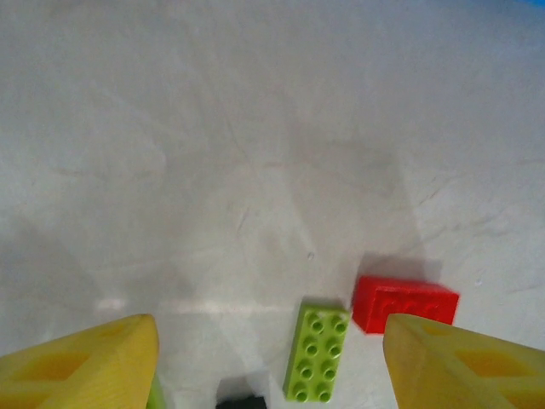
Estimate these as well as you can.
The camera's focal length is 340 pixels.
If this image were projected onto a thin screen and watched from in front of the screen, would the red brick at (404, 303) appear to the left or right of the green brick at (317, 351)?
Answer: Right
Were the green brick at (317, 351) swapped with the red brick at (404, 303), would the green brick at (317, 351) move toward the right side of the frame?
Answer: Yes
